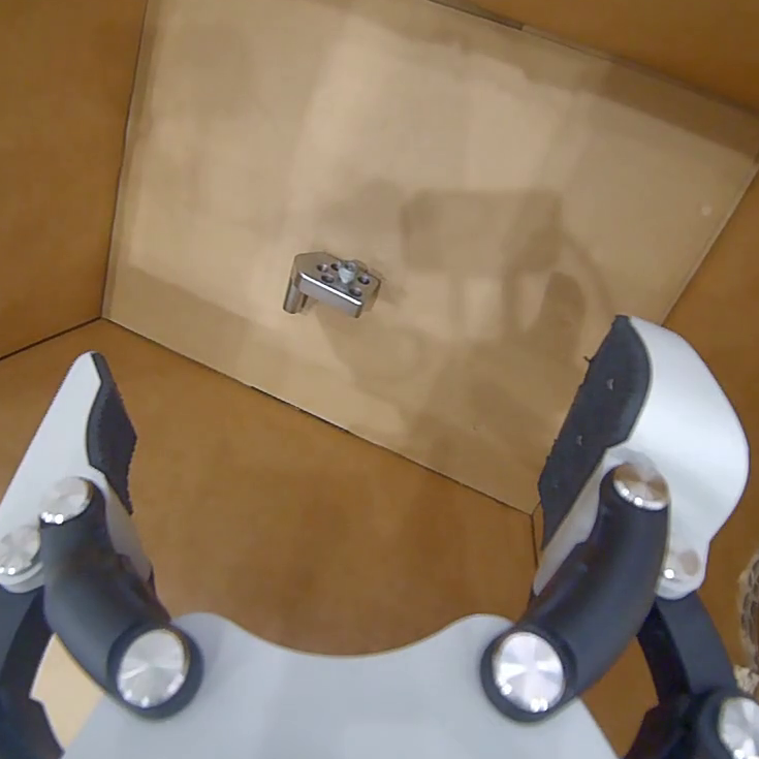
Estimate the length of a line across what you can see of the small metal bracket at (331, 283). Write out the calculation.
True size ≈ 4.5 cm
Endpoints: (290, 281), (379, 287)
Size in pixels = √((379 − 290)² + (287 − 281)²) = 89 px
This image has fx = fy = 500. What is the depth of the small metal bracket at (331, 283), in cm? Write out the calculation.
Depth = focal length × true size / size in pixels = 500 × 4.5 / 89 = 25.3 cm
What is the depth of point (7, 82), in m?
0.198
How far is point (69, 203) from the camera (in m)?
0.257
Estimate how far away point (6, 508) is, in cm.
8.7
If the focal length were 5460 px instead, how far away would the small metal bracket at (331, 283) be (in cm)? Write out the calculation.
Depth = focal length × true size / size in pixels = 5460 × 4.5 / 89 = 276.1 cm
